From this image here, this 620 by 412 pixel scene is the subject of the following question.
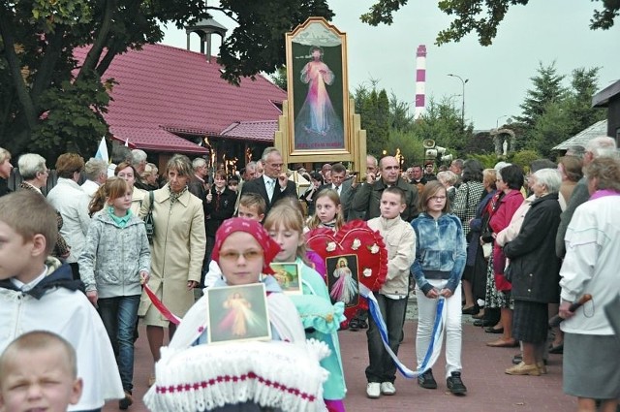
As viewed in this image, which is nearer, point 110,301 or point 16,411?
point 16,411

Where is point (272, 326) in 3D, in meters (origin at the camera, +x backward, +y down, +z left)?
(-3.94, 0.54, 0.17)

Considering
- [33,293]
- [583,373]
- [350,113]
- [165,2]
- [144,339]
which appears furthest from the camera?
[165,2]

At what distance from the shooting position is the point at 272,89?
42.3 meters

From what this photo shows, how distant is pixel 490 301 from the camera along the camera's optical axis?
11.0m

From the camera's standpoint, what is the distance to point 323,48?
53.0 ft

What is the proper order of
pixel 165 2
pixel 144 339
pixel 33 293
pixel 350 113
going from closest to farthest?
1. pixel 33 293
2. pixel 144 339
3. pixel 350 113
4. pixel 165 2

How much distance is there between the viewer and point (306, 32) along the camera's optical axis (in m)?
16.1

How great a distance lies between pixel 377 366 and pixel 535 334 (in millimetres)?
1703

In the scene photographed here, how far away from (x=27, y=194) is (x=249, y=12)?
1806 centimetres

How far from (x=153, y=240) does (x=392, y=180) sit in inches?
131

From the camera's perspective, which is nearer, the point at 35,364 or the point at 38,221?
the point at 35,364

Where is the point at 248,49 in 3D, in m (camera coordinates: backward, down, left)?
(-22.31, -4.00, 1.58)

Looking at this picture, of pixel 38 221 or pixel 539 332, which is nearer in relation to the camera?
pixel 38 221

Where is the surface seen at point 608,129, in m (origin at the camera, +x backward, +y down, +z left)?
(-17.94, -1.58, -6.15)

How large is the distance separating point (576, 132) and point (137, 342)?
4212 cm

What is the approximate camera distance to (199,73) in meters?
38.7

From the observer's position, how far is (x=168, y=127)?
106 ft

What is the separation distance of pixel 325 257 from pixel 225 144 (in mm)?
29311

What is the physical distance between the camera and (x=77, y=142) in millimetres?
17672

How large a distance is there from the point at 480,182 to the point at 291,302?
887 cm

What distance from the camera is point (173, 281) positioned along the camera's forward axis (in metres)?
7.97

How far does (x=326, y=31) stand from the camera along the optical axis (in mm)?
16188
